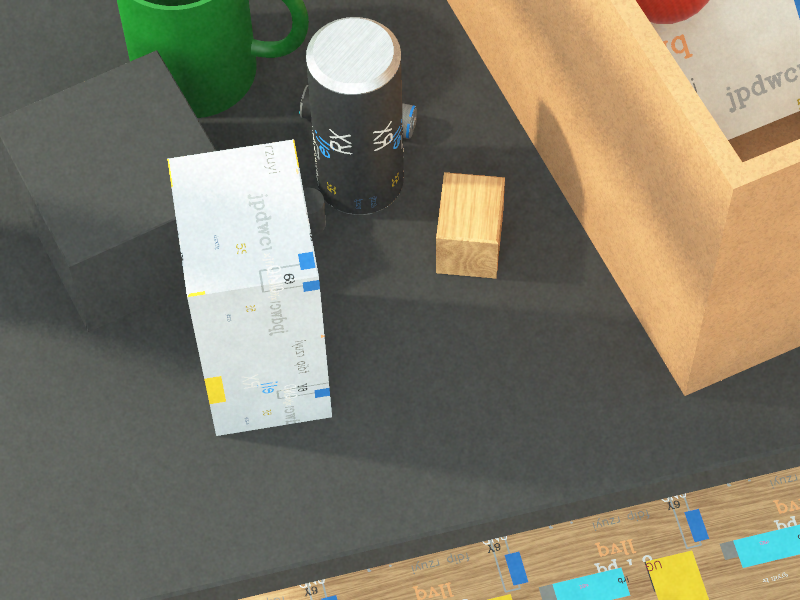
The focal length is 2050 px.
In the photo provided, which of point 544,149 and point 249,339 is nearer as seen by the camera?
point 249,339

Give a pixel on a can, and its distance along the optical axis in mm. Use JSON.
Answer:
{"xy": [356, 114], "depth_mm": 1147}

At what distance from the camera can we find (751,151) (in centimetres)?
125.9

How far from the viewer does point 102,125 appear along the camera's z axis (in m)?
1.186

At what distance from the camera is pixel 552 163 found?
1.246m

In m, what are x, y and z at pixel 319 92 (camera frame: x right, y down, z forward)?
(-0.045, -0.116, 1.142)

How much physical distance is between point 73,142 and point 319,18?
21.4cm

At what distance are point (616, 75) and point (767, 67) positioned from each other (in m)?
0.163

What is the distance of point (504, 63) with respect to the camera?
125.9 cm

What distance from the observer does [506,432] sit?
117.0 centimetres

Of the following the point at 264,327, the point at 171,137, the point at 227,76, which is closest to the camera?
the point at 264,327

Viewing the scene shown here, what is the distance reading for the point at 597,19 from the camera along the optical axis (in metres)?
1.075

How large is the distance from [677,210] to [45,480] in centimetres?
38.6

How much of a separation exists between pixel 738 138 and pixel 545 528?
660 mm

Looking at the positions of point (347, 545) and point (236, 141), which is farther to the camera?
point (236, 141)

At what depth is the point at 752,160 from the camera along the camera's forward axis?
0.997 meters

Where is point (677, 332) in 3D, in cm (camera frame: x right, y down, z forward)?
(15.6, 1.8, 114.9)

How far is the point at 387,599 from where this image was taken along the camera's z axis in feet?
5.949
